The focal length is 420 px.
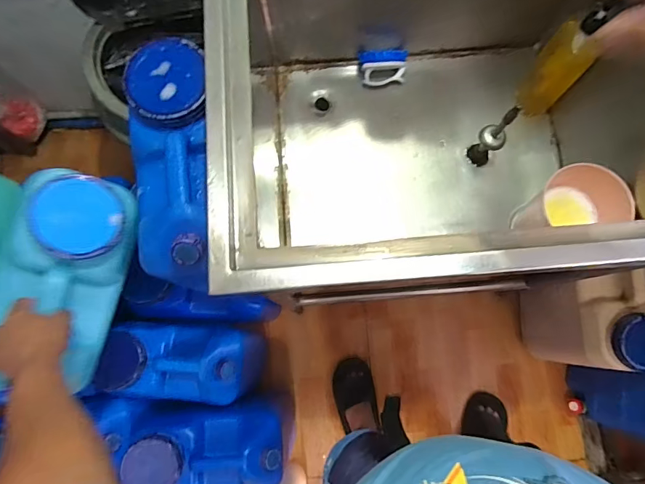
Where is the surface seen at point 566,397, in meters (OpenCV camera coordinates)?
(0.759, 0.485, 1.306)

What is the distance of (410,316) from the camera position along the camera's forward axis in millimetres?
1353

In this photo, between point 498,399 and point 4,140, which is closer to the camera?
point 498,399

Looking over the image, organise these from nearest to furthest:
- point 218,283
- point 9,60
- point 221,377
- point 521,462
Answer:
point 521,462
point 218,283
point 221,377
point 9,60

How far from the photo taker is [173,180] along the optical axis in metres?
0.547

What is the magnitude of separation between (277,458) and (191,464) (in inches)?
7.15

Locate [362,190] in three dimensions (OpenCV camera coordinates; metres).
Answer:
(0.090, -0.117, 0.955)

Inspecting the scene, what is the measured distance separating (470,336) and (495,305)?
0.419 feet

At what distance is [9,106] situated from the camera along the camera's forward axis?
4.587 feet

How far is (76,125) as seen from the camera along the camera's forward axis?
151.4cm

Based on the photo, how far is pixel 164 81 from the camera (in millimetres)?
576

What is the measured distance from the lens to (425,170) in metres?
0.951

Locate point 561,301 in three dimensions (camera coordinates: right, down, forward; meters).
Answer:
(0.606, 0.150, 1.062)

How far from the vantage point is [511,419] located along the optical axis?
1.288 m

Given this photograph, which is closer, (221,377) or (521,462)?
(521,462)

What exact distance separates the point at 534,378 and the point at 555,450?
211 mm

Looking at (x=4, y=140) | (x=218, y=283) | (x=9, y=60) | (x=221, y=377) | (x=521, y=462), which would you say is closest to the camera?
(x=521, y=462)

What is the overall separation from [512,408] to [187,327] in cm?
100.8

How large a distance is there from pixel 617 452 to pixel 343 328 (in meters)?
0.940

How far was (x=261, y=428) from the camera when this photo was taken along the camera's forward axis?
94.1 centimetres

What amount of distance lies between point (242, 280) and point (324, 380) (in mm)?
961

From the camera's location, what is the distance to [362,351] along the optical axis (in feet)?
4.432

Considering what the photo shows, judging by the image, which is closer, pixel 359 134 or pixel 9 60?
pixel 359 134
